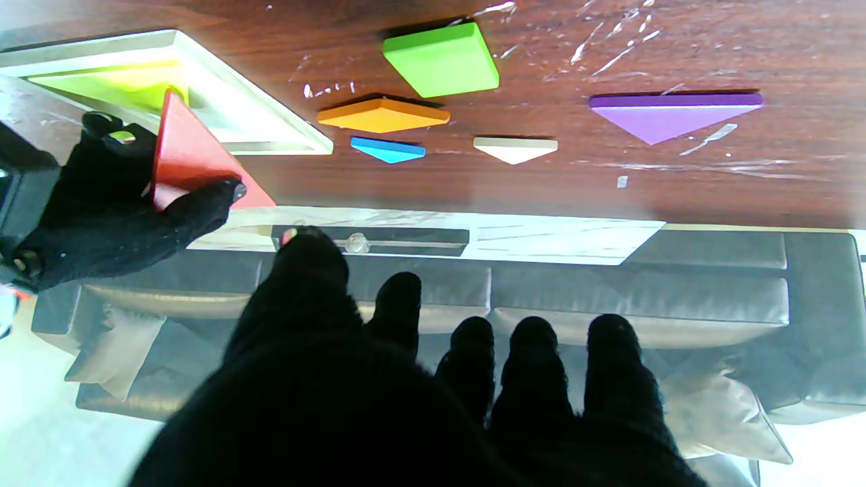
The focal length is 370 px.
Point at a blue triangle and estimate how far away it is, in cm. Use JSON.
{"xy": [389, 151], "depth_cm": 32.6}
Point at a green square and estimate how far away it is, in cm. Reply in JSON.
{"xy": [440, 58], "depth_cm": 18.6}
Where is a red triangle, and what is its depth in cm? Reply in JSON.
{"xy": [193, 163], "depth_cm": 26.2}
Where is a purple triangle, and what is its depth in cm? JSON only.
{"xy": [657, 117], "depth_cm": 23.6}
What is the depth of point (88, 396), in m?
0.751
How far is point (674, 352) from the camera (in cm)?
56.9
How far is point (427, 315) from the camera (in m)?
0.646
